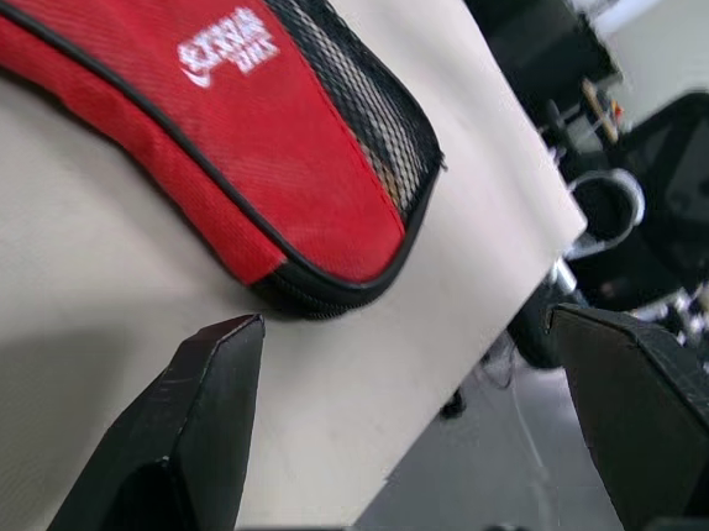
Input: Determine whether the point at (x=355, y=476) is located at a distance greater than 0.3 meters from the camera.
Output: No
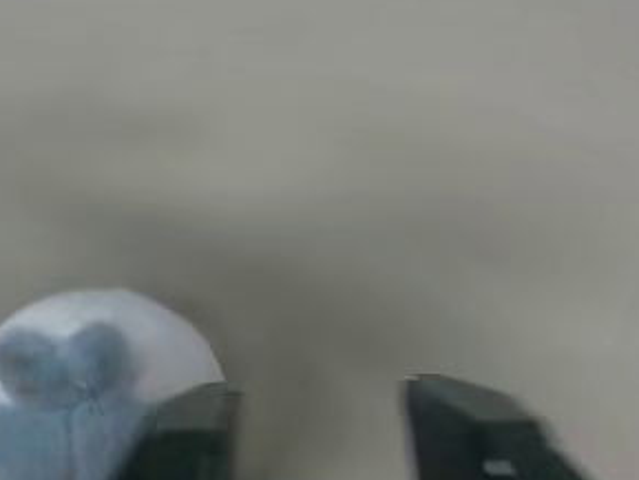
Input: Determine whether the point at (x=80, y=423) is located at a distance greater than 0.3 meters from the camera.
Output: No
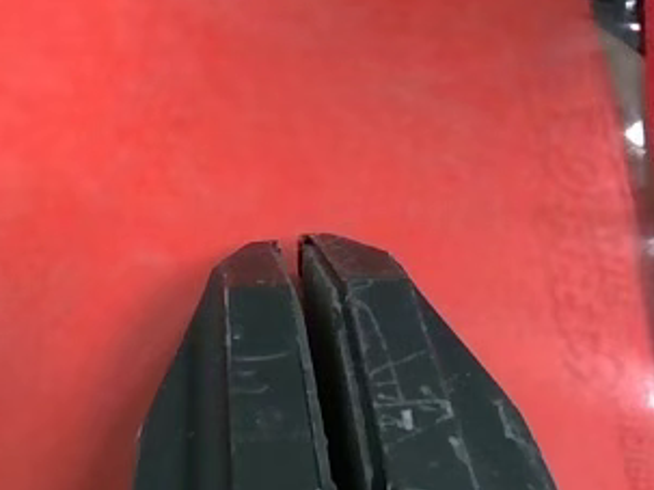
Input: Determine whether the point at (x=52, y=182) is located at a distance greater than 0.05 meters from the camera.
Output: Yes
